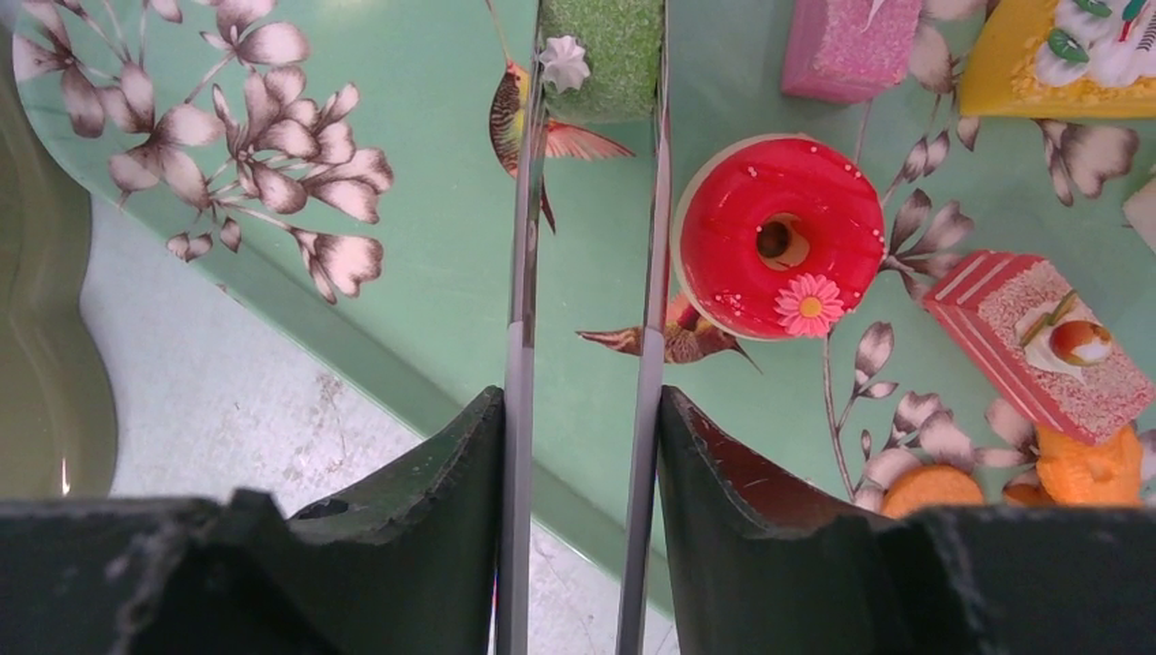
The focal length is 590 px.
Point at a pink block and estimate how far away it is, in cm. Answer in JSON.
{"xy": [852, 48], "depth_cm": 17.2}
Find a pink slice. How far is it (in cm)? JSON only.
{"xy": [1043, 348], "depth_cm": 18.2}
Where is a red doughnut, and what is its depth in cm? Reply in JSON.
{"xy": [777, 232], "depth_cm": 20.3}
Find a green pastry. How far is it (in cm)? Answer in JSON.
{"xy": [600, 55], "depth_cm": 18.0}
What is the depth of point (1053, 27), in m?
0.17
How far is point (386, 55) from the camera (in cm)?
20.3
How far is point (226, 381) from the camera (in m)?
0.23
